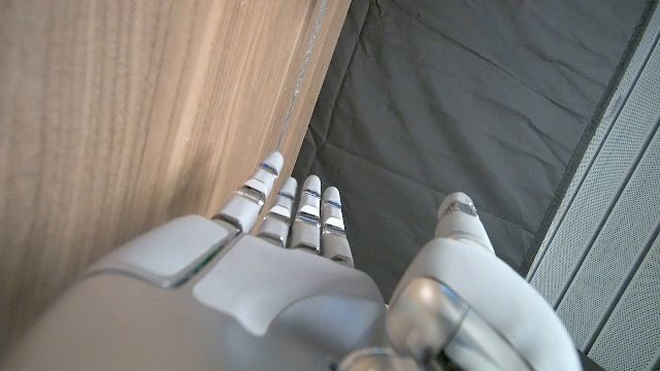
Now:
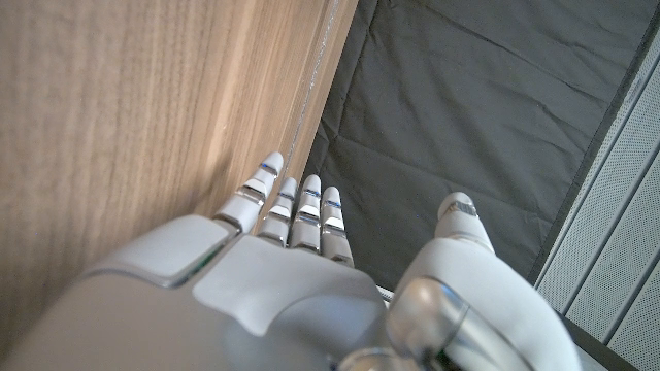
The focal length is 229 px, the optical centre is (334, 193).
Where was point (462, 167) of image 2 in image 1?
[448, 177]
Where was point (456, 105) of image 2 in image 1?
[443, 116]
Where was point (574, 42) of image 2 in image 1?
[558, 60]
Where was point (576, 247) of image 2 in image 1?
[558, 259]
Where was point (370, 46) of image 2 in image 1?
[360, 54]
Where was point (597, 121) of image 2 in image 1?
[578, 136]
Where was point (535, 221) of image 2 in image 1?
[519, 232]
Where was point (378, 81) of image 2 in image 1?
[368, 90]
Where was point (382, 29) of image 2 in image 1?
[372, 38]
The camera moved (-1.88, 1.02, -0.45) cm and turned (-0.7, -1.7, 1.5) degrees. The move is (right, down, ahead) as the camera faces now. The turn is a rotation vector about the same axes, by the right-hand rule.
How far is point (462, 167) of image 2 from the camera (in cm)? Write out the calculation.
Same point in image 1: (448, 177)
Lens distortion: small
Without the rotation = (448, 177) rotated by (0.7, 1.7, -1.5) degrees = (456, 171)
Shift in x = 456 - 462 = -6 px, too small to triangulate
Depth ≈ 68.7 cm
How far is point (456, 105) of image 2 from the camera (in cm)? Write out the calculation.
Same point in image 1: (443, 116)
Lens distortion: small, but non-square pixels can throw off triangulation
Depth ≈ 66.2 cm
